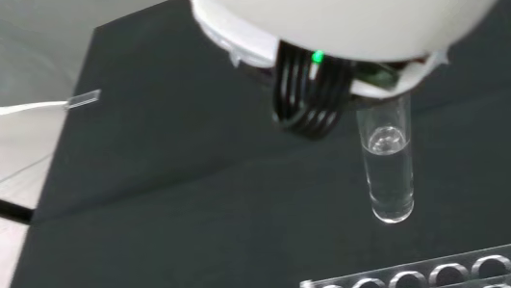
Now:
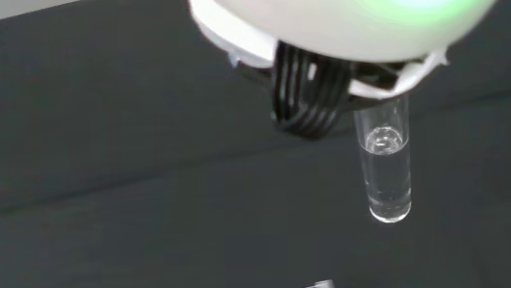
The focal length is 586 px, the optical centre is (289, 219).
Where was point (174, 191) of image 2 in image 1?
[489, 112]
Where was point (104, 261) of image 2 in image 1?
[424, 185]
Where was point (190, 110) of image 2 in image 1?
[491, 27]
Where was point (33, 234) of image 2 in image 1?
[344, 161]
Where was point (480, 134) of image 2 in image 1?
out of view
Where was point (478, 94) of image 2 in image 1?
out of view
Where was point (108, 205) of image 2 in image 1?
[417, 130]
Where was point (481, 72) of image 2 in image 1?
out of view
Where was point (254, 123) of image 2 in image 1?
out of view
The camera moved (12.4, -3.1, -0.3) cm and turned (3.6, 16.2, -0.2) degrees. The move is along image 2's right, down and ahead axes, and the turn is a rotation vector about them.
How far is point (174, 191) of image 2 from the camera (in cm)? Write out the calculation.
Match in image 1: (489, 112)
Lens distortion: small
Corrected for the turn = (489, 112) rotated by (-3.6, -16.2, 0.2) degrees = (315, 155)
Shift in x = 315 − 174 = 141 px
Pixels from centre = 315 − 289 = 26 px
Depth = (focal length × move right − pixels from centre × move ahead) ÷ shift = (586 × 12.4 − 26 × (-0.3)) ÷ 141 = (7266.4 − (-7.8)) ÷ 141 = 7274.2 ÷ 141 = 51.6 cm
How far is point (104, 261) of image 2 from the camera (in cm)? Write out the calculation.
Match in image 1: (424, 185)
Lens distortion: small
Corrected for the turn = (424, 185) rotated by (-3.6, -16.2, 0.2) degrees = (256, 223)
Shift in x = 256 − 104 = 152 px
Pixels from centre = 256 − 289 = -33 px
Depth = (focal length × move right − pixels from centre × move ahead) ÷ shift = (586 × 12.4 − (-33) × (-0.3)) ÷ 152 = (7266.4 − 9.9) ÷ 152 = 7256.5 ÷ 152 = 47.7 cm
